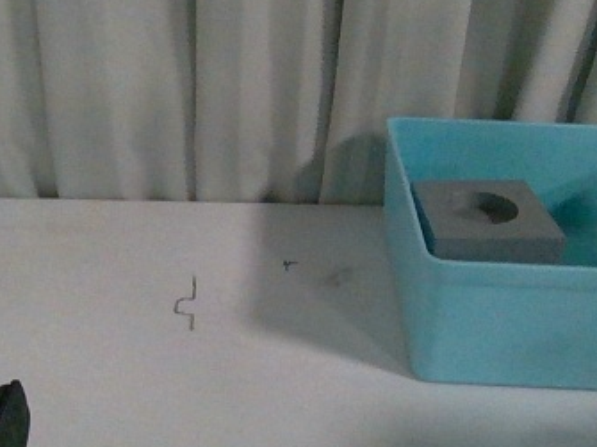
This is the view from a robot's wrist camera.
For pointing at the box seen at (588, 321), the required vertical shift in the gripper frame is down.
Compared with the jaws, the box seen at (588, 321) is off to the right.
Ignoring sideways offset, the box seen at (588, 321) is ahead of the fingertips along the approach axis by 277 millimeters.
